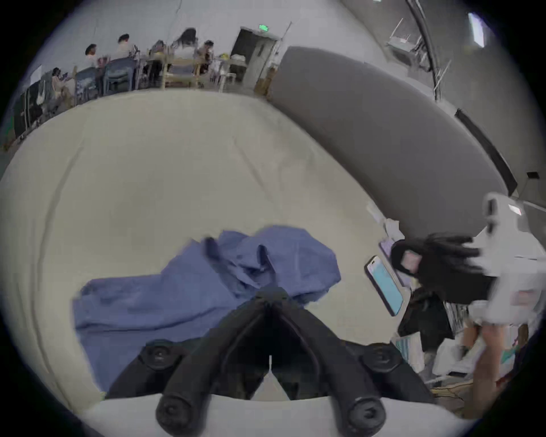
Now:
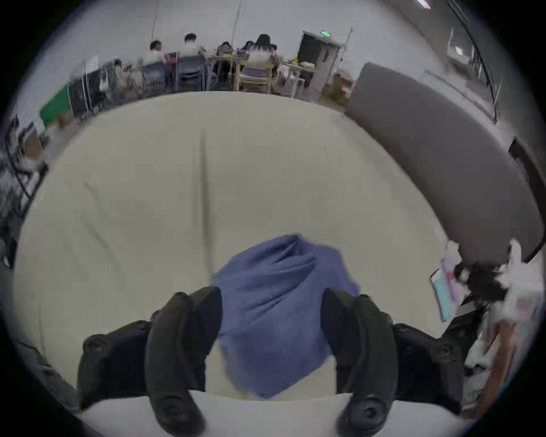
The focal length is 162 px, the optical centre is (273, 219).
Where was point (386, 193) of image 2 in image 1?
[296, 174]
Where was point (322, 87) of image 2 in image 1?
[255, 83]
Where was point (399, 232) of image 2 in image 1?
[311, 218]
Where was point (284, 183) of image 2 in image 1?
[150, 181]
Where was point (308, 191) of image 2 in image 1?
[176, 185]
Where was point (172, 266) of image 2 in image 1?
out of view
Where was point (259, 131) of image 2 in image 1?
[148, 127]
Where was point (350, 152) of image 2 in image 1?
[254, 135]
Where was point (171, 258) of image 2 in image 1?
out of view
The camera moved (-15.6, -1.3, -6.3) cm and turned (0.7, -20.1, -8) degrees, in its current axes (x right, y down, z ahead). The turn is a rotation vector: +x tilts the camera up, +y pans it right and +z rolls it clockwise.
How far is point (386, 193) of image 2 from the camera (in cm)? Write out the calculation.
Match in image 1: (296, 174)
Lens distortion: too large to triangulate
Depth by eye ≈ 46.3 cm
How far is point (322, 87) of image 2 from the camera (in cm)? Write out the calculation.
Match in image 1: (255, 83)
Lens distortion: too large to triangulate
Depth by eye ≈ 474.0 cm
